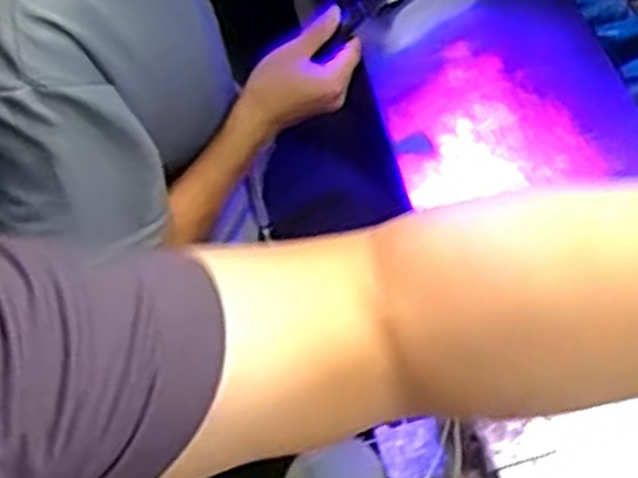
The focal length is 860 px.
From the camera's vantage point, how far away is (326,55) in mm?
777

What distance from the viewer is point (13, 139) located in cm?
64.5

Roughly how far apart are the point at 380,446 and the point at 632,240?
42.1 cm

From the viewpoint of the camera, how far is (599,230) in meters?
0.295

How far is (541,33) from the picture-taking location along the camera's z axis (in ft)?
2.831

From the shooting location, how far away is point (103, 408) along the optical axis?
0.272 metres

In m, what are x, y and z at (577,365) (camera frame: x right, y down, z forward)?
(0.096, 0.047, 0.309)

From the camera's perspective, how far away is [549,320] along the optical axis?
0.301 metres

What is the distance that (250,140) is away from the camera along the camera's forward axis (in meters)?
0.790

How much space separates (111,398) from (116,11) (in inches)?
17.37

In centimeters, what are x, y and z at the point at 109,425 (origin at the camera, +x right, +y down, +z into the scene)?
(-5.7, 5.4, 27.2)

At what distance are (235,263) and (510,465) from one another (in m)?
0.340

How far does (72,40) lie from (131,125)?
0.241 feet

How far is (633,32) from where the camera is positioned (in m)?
0.888

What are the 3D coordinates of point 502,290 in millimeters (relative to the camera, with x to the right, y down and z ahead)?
(66, 19, 304)

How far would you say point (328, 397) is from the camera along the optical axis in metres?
0.332
